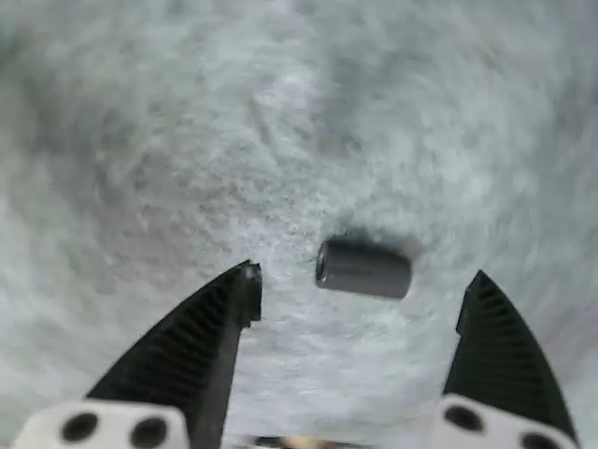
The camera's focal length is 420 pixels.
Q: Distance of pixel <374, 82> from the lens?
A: Approximately 12.8 centimetres.
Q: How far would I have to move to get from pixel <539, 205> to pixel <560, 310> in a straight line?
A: Approximately 6.0 centimetres.
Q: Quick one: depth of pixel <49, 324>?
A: It's about 20.3 centimetres away.
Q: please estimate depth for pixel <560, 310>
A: Pixel <560, 310> sits about 18.2 centimetres away.
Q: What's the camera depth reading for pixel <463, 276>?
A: Estimated at 17.7 centimetres.
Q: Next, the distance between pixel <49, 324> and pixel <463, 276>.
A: I get 19.1 centimetres.
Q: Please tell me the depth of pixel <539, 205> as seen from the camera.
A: 15.1 centimetres or so.
